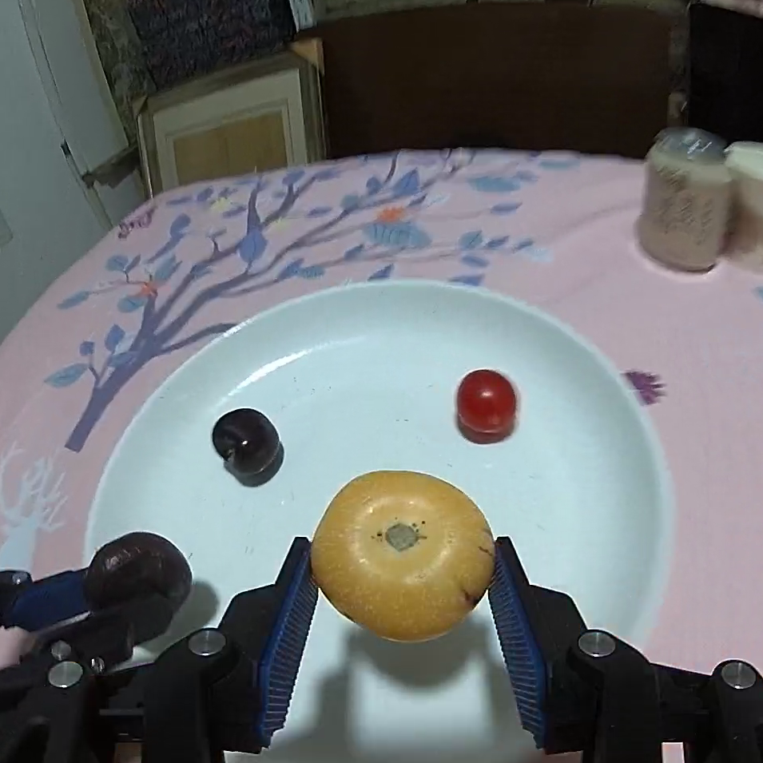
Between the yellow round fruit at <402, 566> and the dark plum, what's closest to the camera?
yellow round fruit
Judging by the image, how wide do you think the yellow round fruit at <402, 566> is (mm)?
41
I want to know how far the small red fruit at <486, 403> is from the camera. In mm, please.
216
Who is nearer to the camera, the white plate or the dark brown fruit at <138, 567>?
dark brown fruit
